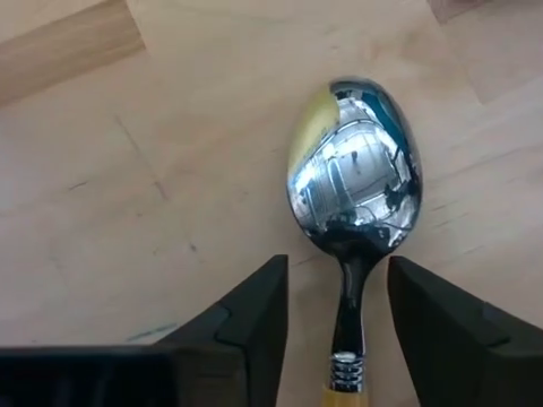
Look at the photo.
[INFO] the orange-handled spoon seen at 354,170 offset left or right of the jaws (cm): 0.3 to the right
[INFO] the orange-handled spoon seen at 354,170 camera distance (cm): 10.3
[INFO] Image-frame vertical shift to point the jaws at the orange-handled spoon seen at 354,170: up
